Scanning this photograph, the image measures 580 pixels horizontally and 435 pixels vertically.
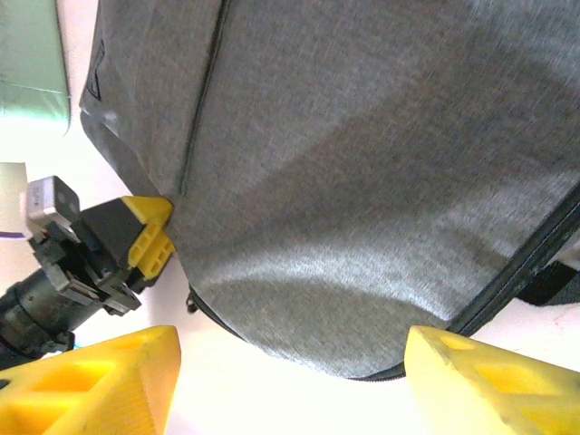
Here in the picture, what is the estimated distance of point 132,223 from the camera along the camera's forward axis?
0.281m

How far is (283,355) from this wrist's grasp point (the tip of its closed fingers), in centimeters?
12.2

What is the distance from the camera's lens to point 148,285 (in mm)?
315

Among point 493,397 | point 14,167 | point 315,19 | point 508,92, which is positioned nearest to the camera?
point 493,397

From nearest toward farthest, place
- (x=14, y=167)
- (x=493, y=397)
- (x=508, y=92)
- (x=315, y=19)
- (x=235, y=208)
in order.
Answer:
(x=493, y=397), (x=508, y=92), (x=315, y=19), (x=235, y=208), (x=14, y=167)

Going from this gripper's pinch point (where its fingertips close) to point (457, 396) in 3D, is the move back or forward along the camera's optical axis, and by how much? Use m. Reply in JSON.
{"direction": "back", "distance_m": 0.026}

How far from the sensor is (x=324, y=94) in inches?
7.30

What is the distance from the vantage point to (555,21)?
0.406 ft

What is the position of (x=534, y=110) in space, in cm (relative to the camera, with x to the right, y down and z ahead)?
(9.1, -4.0, 13.0)

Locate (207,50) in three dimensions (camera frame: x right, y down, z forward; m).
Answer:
(-0.054, -0.113, 0.240)

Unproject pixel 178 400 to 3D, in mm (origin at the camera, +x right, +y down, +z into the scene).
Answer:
(-115, 191, 369)

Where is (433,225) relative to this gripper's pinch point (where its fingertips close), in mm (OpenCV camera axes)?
(60, -30, 56)

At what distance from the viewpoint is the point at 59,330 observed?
10.74 inches

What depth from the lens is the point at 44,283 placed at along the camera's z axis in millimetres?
265

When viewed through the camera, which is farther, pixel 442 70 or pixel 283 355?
pixel 283 355

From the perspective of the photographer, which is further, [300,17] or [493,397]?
[300,17]

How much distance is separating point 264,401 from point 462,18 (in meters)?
0.294

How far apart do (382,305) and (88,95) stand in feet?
1.083

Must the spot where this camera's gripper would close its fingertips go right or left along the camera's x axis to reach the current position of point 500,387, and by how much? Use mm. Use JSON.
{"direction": "right", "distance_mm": 42}

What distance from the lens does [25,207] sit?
0.910 ft

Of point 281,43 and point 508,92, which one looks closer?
point 508,92

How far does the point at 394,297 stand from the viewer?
16.6 cm

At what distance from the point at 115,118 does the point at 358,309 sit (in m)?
0.271

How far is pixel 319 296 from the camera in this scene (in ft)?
0.629

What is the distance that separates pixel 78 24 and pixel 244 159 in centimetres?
37.9

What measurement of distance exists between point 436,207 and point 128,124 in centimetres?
26.9

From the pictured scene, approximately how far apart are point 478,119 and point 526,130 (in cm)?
1.8
